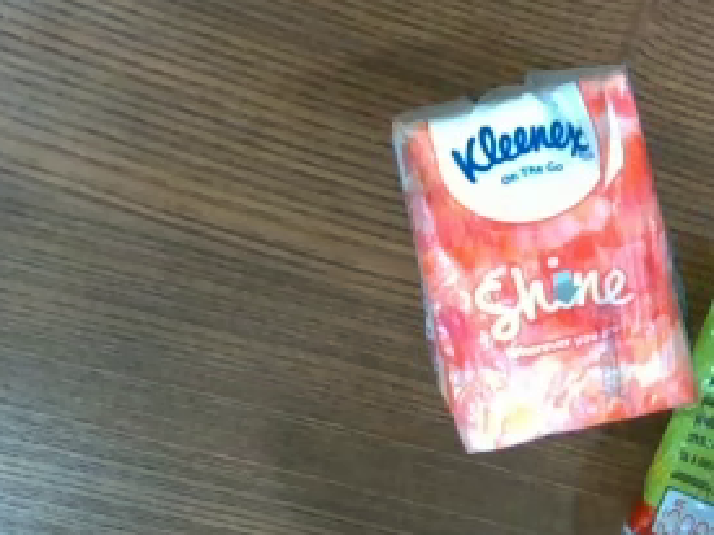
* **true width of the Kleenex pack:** 5 centimeters
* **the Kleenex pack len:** 7 centimeters
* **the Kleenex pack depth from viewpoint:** 18 centimeters
